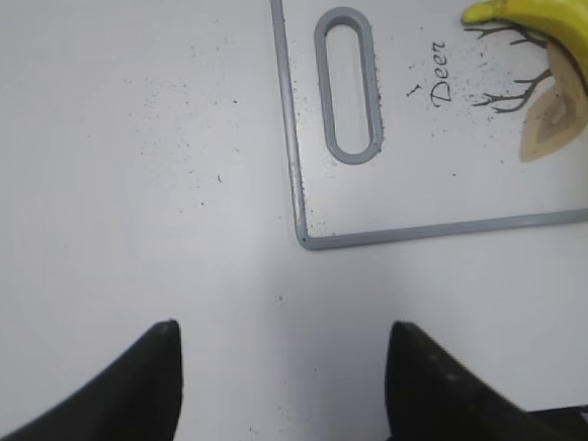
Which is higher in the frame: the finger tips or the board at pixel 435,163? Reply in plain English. The board at pixel 435,163 is higher in the frame.
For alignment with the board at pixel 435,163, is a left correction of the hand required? no
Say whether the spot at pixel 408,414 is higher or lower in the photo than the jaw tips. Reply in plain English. In the photo, the spot at pixel 408,414 appears lower than the jaw tips.
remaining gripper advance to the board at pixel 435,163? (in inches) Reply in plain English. The fingertips would draw level with the board at pixel 435,163 after a forward move of 9.6 inches.
